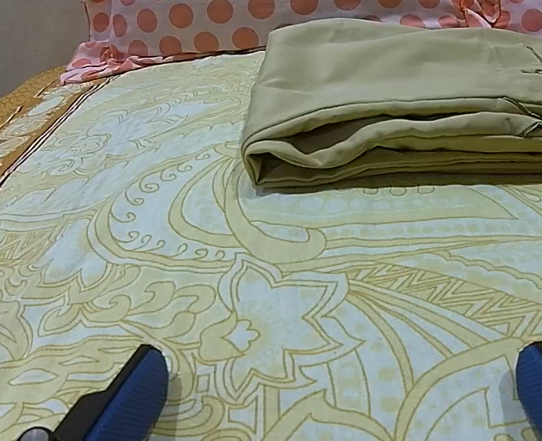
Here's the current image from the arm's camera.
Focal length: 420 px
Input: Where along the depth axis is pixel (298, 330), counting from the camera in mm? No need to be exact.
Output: 126 mm.
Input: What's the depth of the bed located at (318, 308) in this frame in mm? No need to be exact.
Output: 132 mm.
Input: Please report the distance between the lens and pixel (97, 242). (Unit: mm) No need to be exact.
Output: 174 mm.
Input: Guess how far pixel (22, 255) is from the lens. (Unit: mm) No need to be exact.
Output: 173 mm.
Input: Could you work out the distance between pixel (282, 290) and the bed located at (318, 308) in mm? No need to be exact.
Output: 15 mm.
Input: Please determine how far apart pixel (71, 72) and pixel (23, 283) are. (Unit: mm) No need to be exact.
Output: 413 mm.
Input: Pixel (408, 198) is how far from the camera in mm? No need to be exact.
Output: 175 mm.
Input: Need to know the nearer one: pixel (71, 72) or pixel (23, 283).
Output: Pixel (23, 283).
